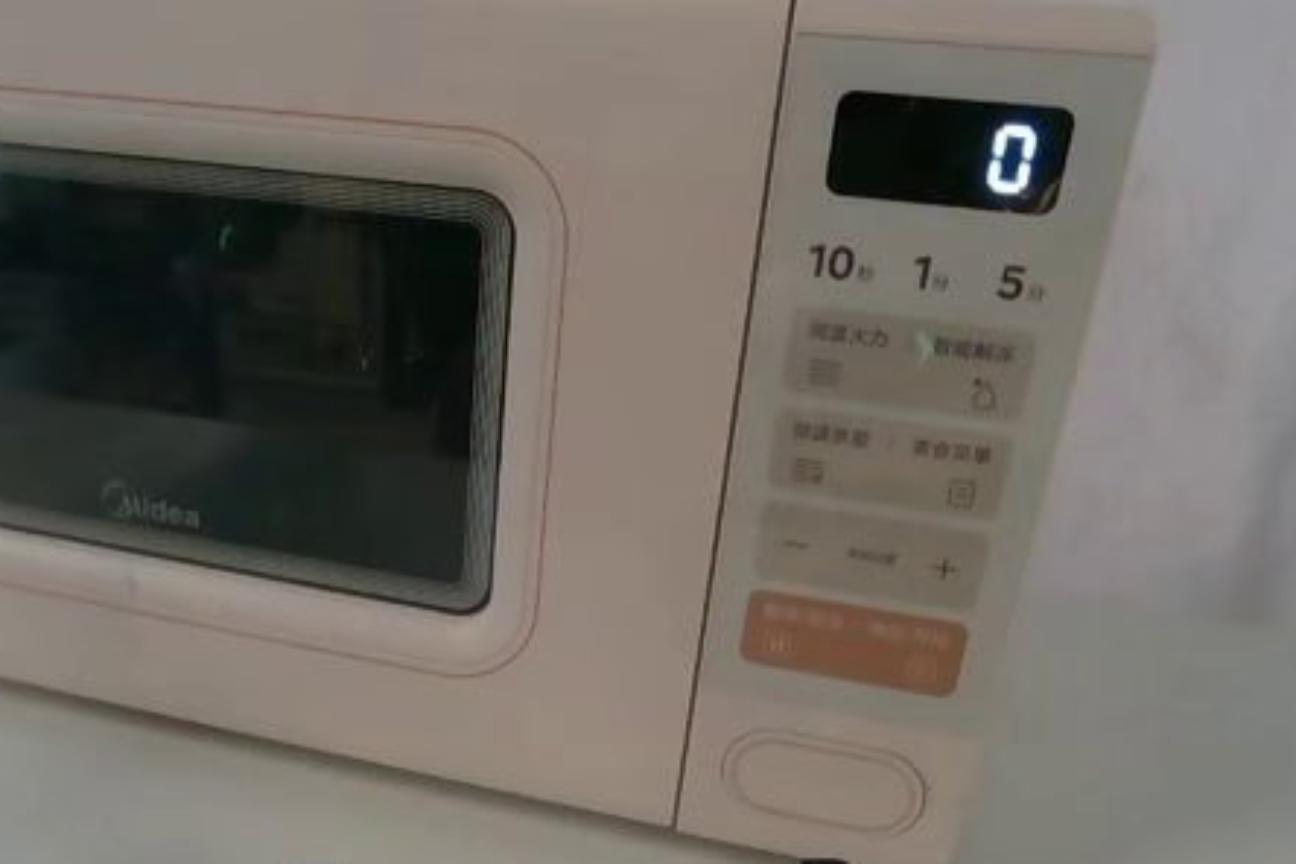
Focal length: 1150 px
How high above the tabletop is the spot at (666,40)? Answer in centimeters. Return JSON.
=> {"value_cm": 23.6}
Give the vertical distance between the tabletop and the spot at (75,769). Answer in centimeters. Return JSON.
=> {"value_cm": 0.0}
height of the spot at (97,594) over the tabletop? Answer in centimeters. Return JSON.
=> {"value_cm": 5.4}
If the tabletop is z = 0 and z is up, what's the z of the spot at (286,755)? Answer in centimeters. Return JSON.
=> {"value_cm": 0.0}
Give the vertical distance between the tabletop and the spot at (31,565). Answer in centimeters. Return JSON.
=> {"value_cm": 6.0}
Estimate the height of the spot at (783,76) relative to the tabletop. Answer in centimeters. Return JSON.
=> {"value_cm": 23.0}
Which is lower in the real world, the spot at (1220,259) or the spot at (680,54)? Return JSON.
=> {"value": "spot at (1220,259)"}
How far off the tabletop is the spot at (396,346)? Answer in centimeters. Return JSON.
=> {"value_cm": 15.0}
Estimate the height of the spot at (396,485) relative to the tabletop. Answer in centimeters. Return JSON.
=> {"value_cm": 10.8}
